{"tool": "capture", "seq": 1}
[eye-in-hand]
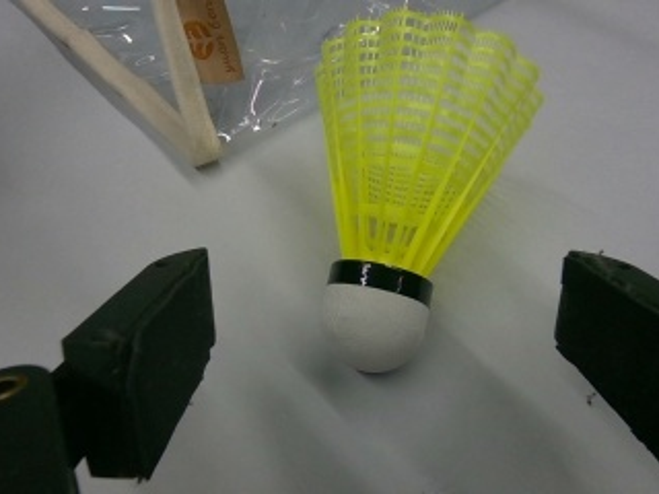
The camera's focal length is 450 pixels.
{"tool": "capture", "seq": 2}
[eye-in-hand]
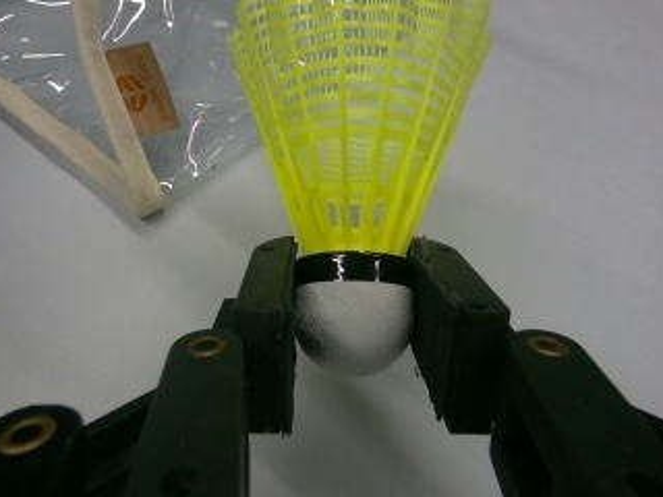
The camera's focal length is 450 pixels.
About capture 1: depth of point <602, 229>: 13.9 centimetres
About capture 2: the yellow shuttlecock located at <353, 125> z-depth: 7.6 centimetres
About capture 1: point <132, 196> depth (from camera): 15.7 centimetres
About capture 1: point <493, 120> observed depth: 10.6 centimetres
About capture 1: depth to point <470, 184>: 10.8 centimetres
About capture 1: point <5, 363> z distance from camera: 12.6 centimetres
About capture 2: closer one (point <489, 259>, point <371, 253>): point <371, 253>
